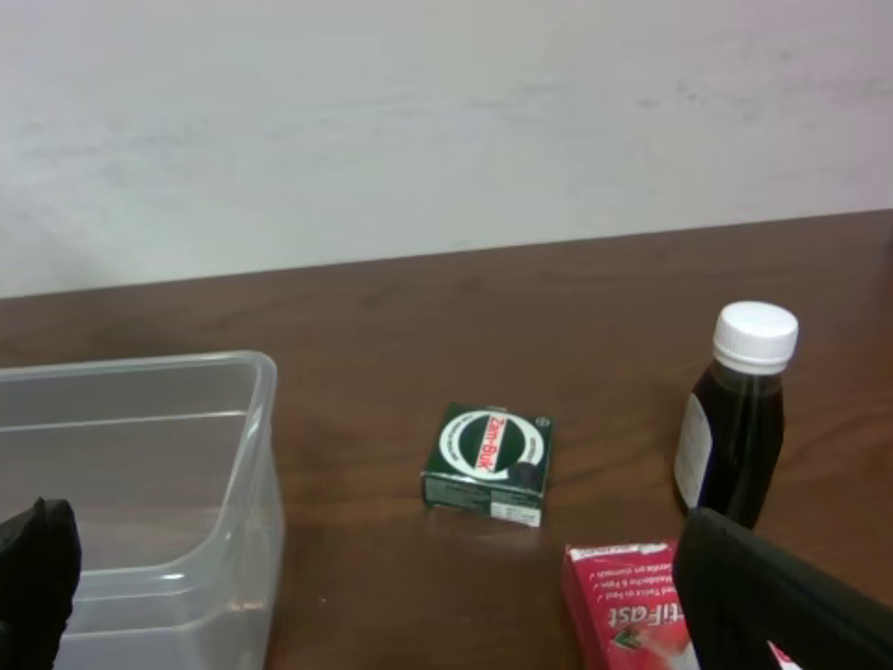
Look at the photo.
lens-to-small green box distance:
31.5 centimetres
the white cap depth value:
24.8 centimetres
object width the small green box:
6.0 centimetres
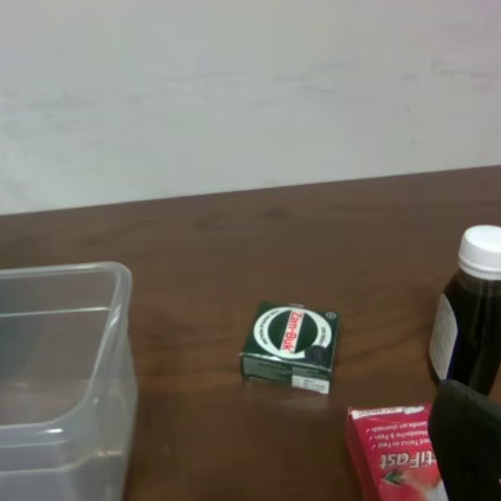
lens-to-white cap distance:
24.7 centimetres
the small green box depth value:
32.1 centimetres
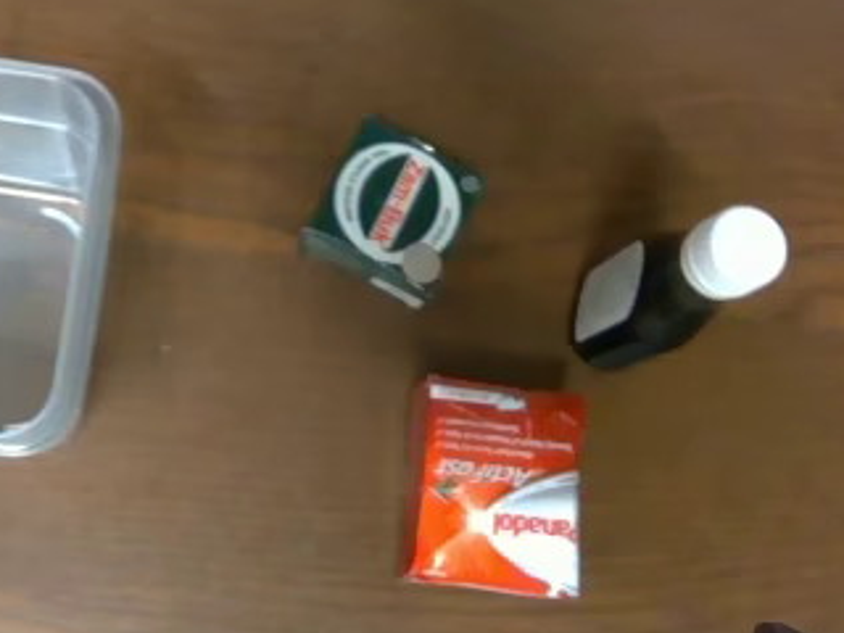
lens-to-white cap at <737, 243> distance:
29.8 centimetres
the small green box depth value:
37.4 centimetres
